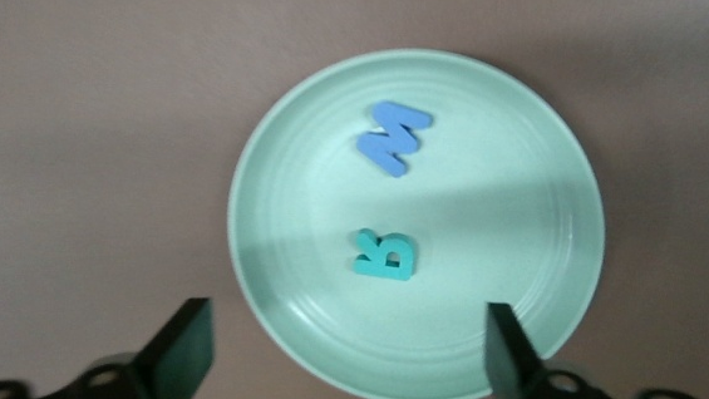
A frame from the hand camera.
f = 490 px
the move, not forward, that aims the claw at the mint green plate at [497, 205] (mm)? Roughly is fine.
right by 75 / up by 19
what is distance of the mint green plate to the camera
In mm, please. Roughly is fine. Leave out the unit.
269
